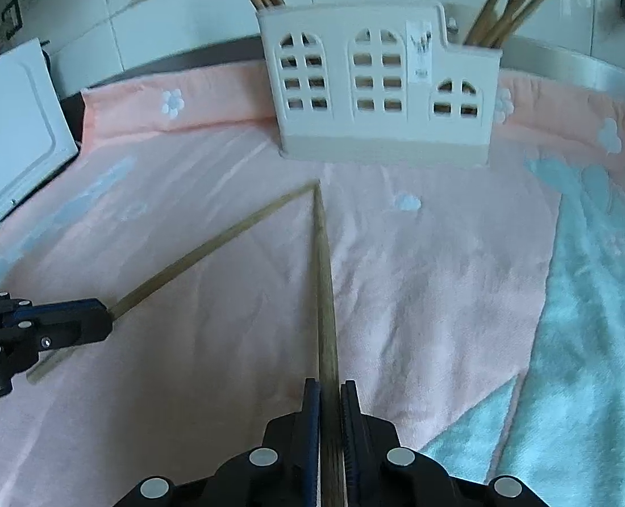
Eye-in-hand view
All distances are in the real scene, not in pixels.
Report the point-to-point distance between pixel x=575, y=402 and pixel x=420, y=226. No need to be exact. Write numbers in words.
One hundred forty-one millimetres.

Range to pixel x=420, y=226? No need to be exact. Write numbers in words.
Two hundred sixteen millimetres.

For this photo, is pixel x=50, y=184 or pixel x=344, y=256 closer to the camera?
Pixel x=344, y=256.

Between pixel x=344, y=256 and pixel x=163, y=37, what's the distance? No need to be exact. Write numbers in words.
Four hundred fifty-nine millimetres.

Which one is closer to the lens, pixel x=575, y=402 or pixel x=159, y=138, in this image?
Pixel x=575, y=402.

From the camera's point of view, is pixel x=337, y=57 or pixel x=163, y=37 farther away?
Pixel x=163, y=37.

